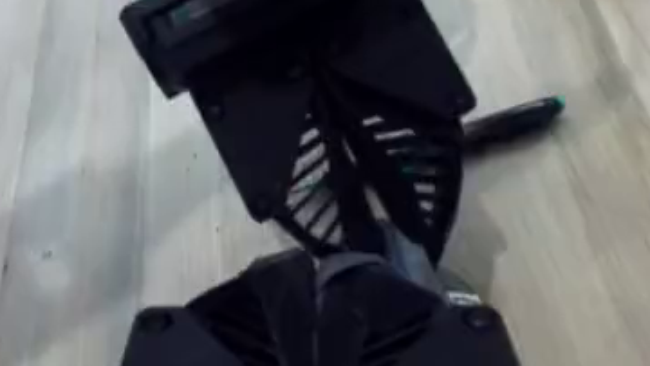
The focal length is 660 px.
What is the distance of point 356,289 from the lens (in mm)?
156

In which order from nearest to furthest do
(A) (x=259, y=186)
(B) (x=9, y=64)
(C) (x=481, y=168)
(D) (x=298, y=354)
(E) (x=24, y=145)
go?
(D) (x=298, y=354) → (A) (x=259, y=186) → (C) (x=481, y=168) → (E) (x=24, y=145) → (B) (x=9, y=64)

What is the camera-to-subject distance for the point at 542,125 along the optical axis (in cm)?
34.1

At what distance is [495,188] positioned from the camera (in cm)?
33.4

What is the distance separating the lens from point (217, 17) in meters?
0.210

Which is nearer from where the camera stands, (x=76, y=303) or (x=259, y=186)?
(x=259, y=186)

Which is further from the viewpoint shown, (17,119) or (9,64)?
(9,64)

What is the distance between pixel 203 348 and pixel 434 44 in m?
0.136

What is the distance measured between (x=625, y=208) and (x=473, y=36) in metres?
0.136

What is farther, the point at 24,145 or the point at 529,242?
the point at 24,145

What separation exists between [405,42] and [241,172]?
0.229 feet

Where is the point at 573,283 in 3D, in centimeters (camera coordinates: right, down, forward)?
(11.2, 4.6, 29.9)

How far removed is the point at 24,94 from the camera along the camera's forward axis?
1.516 ft

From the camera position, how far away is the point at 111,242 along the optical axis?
0.377 meters

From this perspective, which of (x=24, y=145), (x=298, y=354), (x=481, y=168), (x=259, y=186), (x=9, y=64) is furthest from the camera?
(x=9, y=64)

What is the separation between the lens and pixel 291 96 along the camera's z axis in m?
0.219

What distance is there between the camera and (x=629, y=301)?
0.289 meters

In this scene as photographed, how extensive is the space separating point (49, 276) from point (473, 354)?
308mm

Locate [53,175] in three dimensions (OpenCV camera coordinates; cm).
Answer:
(-17.1, -0.4, 41.4)

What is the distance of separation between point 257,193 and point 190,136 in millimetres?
200

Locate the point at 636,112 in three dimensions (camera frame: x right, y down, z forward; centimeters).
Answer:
(15.7, -3.5, 33.8)

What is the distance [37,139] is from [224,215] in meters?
0.159

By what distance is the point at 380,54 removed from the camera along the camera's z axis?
223mm
